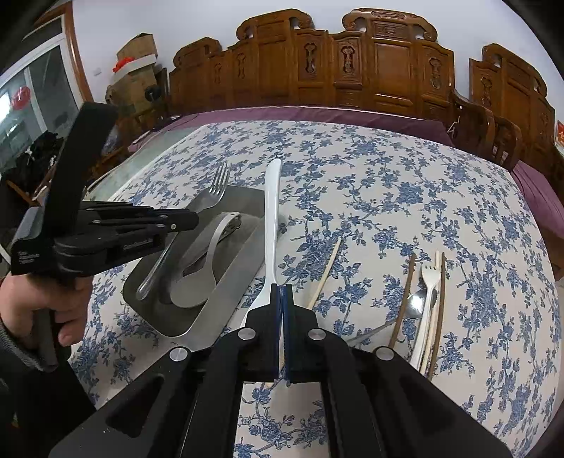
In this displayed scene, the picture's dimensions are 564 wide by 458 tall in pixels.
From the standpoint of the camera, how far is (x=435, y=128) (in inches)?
29.20

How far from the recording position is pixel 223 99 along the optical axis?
1.30 meters

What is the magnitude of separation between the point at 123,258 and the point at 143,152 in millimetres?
831

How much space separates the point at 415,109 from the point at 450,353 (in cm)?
116.2

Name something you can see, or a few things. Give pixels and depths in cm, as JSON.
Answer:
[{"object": "long white spoon", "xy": [272, 218], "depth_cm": 14.6}, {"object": "metal spoon", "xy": [415, 304], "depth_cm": 19.7}, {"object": "blue-flowered tablecloth", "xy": [388, 183], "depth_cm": 34.2}, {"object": "white fork", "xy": [428, 285], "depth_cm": 19.1}]

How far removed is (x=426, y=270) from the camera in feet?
0.68

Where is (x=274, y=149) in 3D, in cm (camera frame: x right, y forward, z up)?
(-1.5, 47.5, 20.4)

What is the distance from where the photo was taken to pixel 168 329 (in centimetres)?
22.1

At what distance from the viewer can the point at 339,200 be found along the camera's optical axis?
0.33m

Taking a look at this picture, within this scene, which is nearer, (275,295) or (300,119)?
(275,295)

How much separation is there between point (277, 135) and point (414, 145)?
360 millimetres

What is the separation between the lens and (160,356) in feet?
0.65

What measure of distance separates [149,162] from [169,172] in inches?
7.75

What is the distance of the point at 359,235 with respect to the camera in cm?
27.7

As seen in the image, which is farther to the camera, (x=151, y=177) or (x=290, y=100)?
(x=290, y=100)

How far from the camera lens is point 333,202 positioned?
1.070 ft

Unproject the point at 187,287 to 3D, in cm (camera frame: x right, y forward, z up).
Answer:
(-10.8, 23.0, -5.7)

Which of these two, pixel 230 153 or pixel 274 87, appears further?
pixel 274 87
